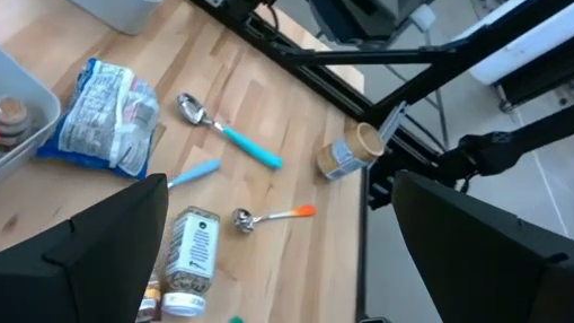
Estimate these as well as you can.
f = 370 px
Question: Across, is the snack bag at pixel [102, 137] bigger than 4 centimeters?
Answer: Yes.

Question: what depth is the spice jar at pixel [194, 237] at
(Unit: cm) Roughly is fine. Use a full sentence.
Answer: The scene depth at the spice jar at pixel [194, 237] is 40 centimeters.

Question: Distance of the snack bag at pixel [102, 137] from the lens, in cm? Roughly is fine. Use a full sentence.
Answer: Measured from the camera, the snack bag at pixel [102, 137] is 40 centimeters away.

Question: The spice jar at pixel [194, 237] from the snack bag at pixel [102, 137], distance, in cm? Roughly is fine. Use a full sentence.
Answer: In the real scene, the spice jar at pixel [194, 237] and the snack bag at pixel [102, 137] are separated by 15 centimeters, point to point.

